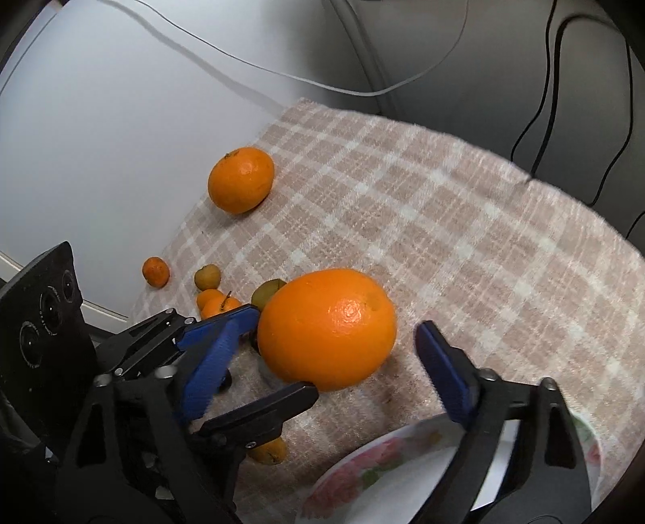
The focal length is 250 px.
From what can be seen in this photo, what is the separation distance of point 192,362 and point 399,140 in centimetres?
22.5

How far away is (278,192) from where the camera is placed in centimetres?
24.5

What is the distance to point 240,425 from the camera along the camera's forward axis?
0.077 meters

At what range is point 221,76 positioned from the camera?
241 mm

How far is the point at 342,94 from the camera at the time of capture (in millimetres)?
364

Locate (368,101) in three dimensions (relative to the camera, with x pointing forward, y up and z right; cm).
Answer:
(40.3, 29.2, 8.4)

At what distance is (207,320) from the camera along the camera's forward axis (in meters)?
0.143

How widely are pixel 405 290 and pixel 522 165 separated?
0.920ft

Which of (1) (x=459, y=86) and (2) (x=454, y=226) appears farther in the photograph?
(1) (x=459, y=86)

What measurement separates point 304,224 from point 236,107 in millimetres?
217

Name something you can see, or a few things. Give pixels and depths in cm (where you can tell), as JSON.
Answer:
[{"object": "flowered white plate", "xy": [363, 468]}, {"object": "large orange", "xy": [327, 329], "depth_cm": 9.9}]

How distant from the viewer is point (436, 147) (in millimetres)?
183

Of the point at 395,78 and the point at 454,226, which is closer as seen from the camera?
the point at 454,226

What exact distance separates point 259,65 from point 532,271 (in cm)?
37.9

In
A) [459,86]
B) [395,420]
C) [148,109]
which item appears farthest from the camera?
[459,86]

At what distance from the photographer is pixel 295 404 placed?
0.093 m

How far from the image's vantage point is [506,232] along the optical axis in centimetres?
13.3

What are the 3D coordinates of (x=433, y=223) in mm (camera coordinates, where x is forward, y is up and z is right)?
(160, 22, 76)
